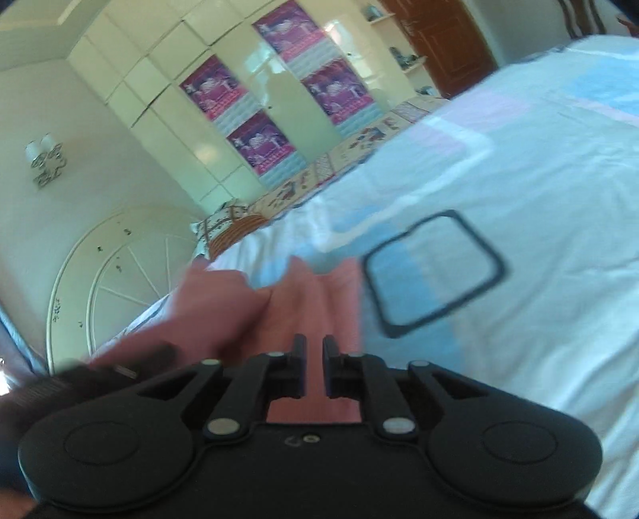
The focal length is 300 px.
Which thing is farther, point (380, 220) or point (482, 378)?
point (380, 220)

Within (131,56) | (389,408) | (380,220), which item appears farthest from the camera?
(131,56)

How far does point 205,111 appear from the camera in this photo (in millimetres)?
2047

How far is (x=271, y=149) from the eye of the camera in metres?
2.284

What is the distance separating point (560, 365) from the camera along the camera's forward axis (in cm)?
11.1

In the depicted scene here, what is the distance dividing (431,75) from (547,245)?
298.0 centimetres

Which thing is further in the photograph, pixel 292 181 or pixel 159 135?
pixel 159 135

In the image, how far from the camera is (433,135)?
0.361m

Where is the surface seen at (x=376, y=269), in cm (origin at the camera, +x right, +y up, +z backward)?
(5.6, 0.3, -26.3)

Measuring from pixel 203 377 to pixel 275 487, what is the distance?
0.046m

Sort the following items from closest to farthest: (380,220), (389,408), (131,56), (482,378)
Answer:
(389,408)
(482,378)
(380,220)
(131,56)

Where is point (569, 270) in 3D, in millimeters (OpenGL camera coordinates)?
(161, 1, -135)

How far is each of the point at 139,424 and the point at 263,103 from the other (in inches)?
96.43

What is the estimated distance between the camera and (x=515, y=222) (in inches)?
7.39

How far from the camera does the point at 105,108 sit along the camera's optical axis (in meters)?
1.844

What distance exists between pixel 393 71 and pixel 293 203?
151.1 centimetres

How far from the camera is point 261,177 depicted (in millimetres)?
2417

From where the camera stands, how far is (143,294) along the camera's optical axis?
1511 millimetres

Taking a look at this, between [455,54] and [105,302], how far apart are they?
11.430 ft

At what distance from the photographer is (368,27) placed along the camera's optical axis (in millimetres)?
1701

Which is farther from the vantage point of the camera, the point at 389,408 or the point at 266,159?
the point at 266,159

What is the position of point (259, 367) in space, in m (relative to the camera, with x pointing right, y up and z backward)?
(-0.017, -0.029, -0.088)

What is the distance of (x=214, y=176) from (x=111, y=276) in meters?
1.367
